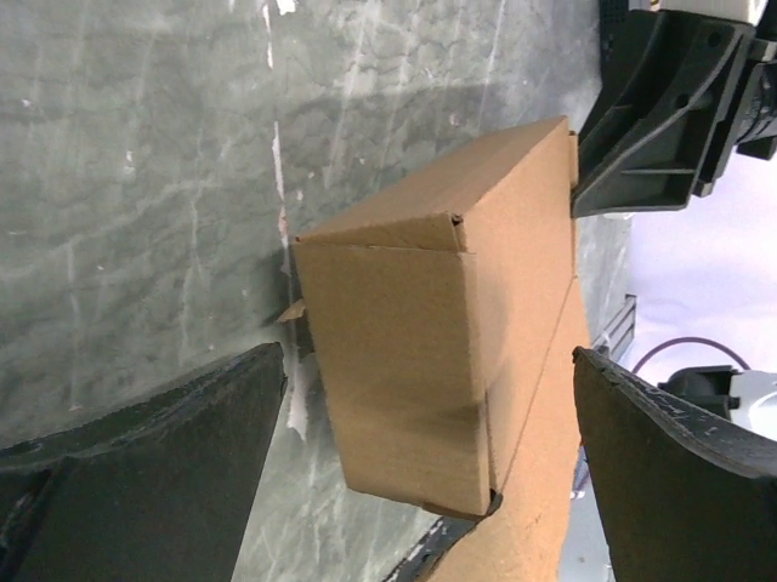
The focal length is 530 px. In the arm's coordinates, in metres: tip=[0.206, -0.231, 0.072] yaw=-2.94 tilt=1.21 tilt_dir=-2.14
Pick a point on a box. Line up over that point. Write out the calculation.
Box: at (440, 281)
Going straight down, the gripper lands at: (426, 355)
Offset right in the picture ≈ -0.009 m, ignoring height (the point only appears right of the landing spot because of the viewpoint)
Offset up in the picture ≈ 0.022 m
Picture right, in the arm's axes = (cos(yaw), sin(yaw)) = (cos(-2.94), sin(-2.94)) = (-0.980, -0.200)
Picture up, in the arm's axes = (-sin(yaw), cos(yaw)) = (0.200, -0.980)
Move = offset right × picture right + offset up × picture up = -0.009 × (-0.980, -0.200) + 0.022 × (0.200, -0.980) = (0.013, -0.020) m
New position = tip + move = (0.206, -0.231) + (0.013, -0.020) = (0.219, -0.251) m
Distance to move = √(0.013² + (-0.020)²) = 0.024 m
Lined up before the move (within 0.02 m)? 0.024 ≥ 0.02, so no
